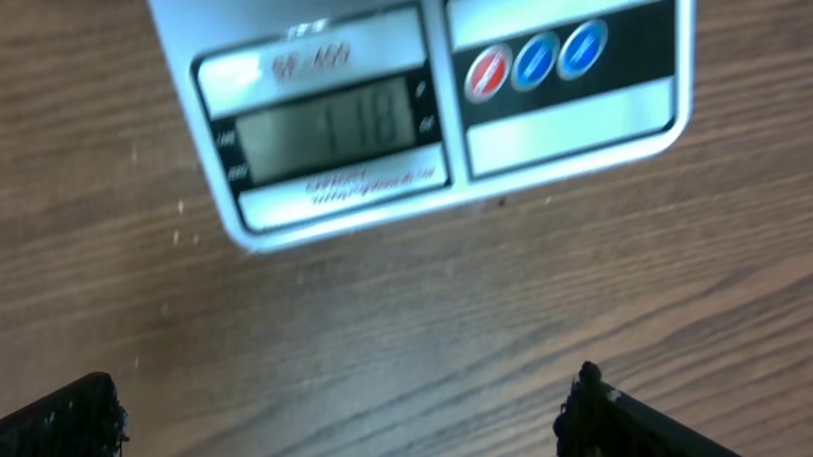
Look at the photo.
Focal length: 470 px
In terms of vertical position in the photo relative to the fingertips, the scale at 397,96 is further up.
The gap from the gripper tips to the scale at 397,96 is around 89 mm.
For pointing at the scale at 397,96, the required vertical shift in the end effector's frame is up.
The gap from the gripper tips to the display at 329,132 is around 81 mm.
